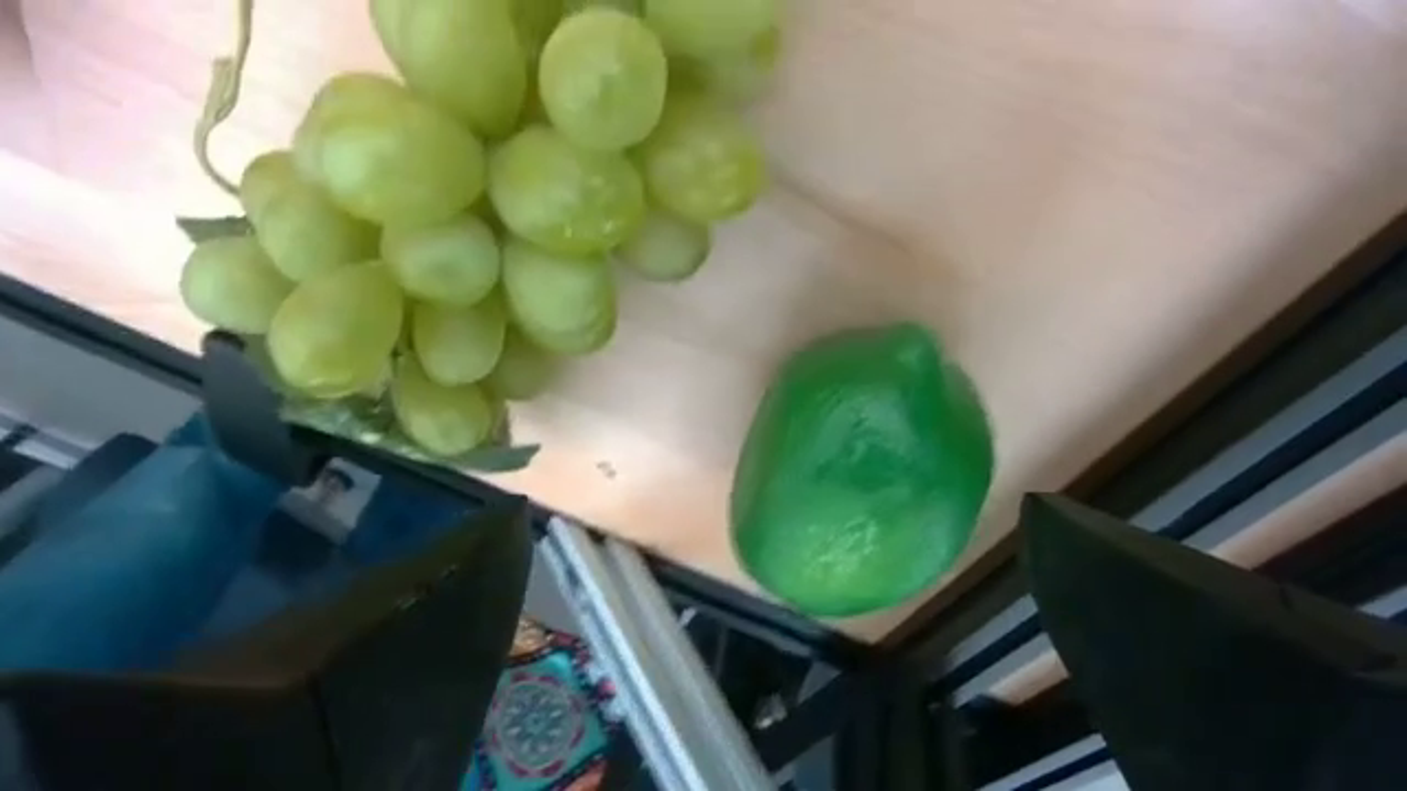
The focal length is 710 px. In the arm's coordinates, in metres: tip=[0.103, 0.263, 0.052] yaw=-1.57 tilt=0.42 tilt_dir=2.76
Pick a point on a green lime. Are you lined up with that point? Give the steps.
Green lime: at (865, 466)
Spot straight below the gripper: (801, 298)
Gap right in the picture ≈ 0.015 m
Gap up in the picture ≈ -0.010 m
Picture right, in the arm's axes = (cos(yaw), sin(yaw)) = (cos(-1.57), sin(-1.57)) = (0.001, -1.000)
Picture up, in the arm's axes = (-sin(yaw), cos(yaw)) = (1.000, 0.001)
Move = gap right × picture right + gap up × picture up = 0.015 × (0.001, -1.000) + (-0.010) × (1.000, 0.001) = (-0.010, -0.015) m
Target = tip + move = (0.103, 0.263) + (-0.010, -0.015) = (0.093, 0.248) m
Distance to move = √((-0.010)² + (-0.015)²) = 0.018 m
Lined up (within 0.02 m)? 0.018 < 0.02, so yes
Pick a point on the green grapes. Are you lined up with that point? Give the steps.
Green grapes: at (471, 187)
Spot straight below the gripper: (801, 298)
Gap right in the picture ≈ -0.049 m
Gap up in the picture ≈ 0.040 m
Picture right, in the arm's axes = (cos(yaw), sin(yaw)) = (cos(-1.57), sin(-1.57)) = (0.001, -1.000)
Picture up, in the arm's axes = (-sin(yaw), cos(yaw)) = (1.000, 0.001)
Move = gap right × picture right + gap up × picture up = -0.049 × (0.001, -1.000) + 0.040 × (1.000, 0.001) = (0.040, 0.049) m
Target = tip + move = (0.103, 0.263) + (0.040, 0.049) = (0.143, 0.312) m
Distance to move = √(0.040² + 0.049²) = 0.063 m
Lined up (within 0.02 m)? 0.063 ≥ 0.02, so no
